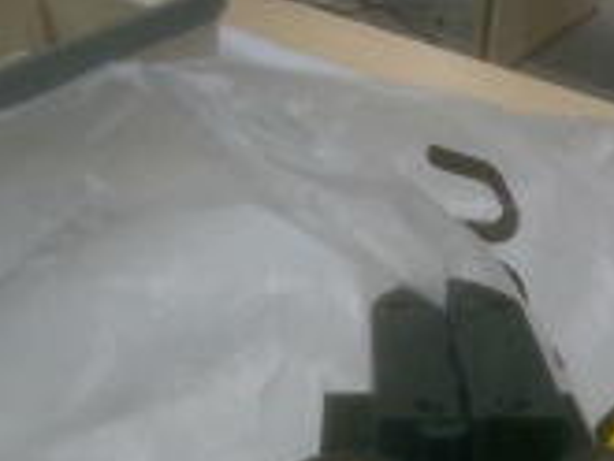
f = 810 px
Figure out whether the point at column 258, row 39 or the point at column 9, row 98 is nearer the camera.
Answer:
The point at column 9, row 98 is closer.
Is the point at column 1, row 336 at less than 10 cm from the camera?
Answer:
No
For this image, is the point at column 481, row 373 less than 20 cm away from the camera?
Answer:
Yes
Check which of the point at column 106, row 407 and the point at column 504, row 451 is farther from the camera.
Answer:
It's the point at column 106, row 407.
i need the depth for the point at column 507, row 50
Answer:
Maybe 188.2 cm.
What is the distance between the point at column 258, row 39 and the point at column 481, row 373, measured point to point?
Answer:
It's about 48.9 cm.
